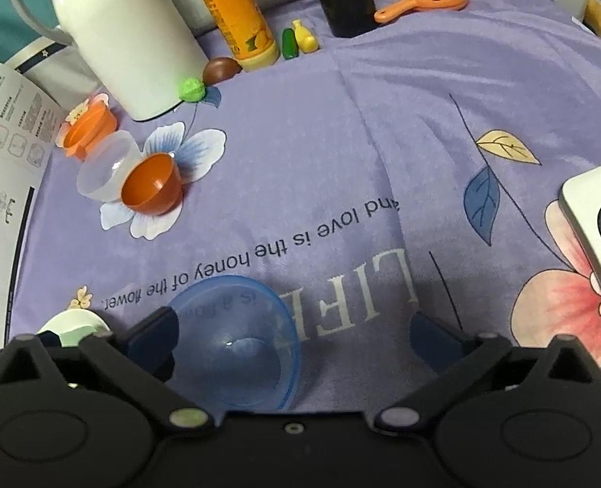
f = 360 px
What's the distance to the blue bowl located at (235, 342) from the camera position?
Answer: 249 mm
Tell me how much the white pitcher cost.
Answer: The photo can't show what the white pitcher cost.
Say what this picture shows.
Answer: A robot gripper is over a purple floral cloth that has a translucent blue bowl, small cups, a white pitcher and several other items on it.
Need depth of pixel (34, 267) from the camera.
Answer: 389 mm
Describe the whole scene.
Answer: A purple cloth printed with flowers, leaves and upside-down lettering covers the surface, and a dark two-fingered gripper reaches in from the bottom edge. A translucent blue bowl sits near the gripper's left finger, with two orange cups and a clear one further back on the left. Along the far side are a white pitcher, an orange bottle, a dark container and some small toy-like food pieces, while part of a white object shows at the right edge.
